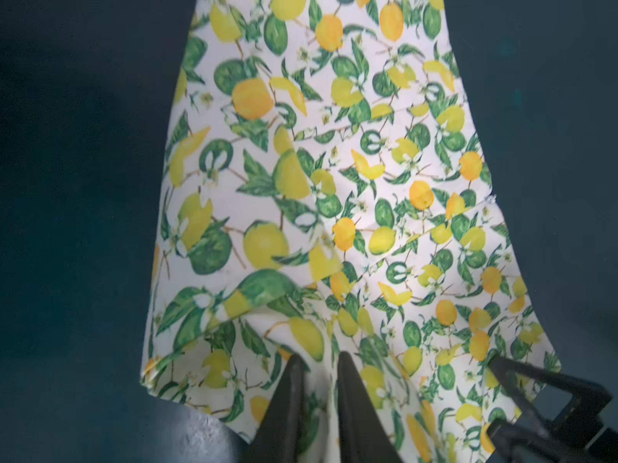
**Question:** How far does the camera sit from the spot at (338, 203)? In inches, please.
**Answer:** It's roughly 7.6 in from the lens.

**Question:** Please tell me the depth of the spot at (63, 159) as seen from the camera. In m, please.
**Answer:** 0.164 m or so.

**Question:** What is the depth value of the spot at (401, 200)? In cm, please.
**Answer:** Depth: 20.7 cm.

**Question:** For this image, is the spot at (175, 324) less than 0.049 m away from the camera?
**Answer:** nope

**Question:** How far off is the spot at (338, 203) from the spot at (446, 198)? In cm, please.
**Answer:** I get 9.9 cm.

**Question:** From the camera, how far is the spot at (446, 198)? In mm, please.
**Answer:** The depth is 218 mm.

